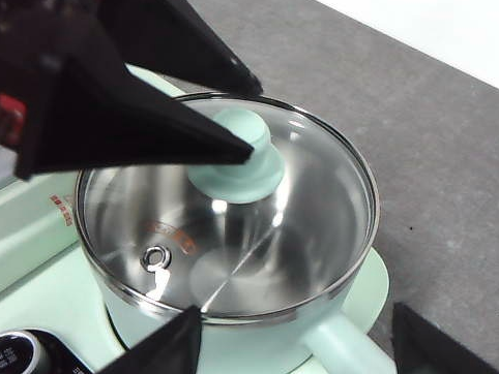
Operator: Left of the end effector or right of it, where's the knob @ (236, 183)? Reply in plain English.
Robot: Easy: left.
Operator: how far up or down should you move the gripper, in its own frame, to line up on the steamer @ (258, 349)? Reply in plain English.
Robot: Shift 74 millimeters down.
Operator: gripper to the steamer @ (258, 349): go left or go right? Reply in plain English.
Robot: Hmm, left.
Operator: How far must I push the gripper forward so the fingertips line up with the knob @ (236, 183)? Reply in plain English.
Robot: Approx. 109 millimeters.
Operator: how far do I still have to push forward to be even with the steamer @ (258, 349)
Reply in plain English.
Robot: It's 82 millimeters.
